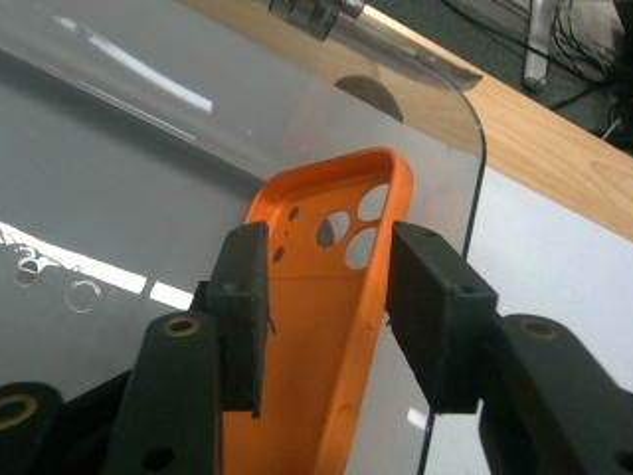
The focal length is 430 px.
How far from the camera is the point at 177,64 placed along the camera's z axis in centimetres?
20.6

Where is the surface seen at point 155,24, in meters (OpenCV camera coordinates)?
(-0.081, -0.106, 0.209)

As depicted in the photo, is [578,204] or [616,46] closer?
[578,204]

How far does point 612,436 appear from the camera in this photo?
0.05m

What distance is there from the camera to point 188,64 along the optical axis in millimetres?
208

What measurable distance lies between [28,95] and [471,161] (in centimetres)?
17.9

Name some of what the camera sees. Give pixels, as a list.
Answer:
- orange phone case (327,297)

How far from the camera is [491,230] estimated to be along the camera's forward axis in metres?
0.25

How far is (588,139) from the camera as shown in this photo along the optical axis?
34.4cm

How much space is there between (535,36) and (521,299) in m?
1.48

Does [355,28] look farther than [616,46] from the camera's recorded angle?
No

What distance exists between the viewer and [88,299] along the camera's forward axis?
0.16 metres

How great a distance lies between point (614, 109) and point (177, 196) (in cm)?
167.7

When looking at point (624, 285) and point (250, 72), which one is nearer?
point (250, 72)

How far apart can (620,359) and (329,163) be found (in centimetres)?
21.2

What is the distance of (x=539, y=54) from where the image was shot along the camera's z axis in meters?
1.38

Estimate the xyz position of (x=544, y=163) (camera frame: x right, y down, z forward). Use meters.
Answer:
(0.162, -0.053, 0.315)

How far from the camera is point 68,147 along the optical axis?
175 millimetres
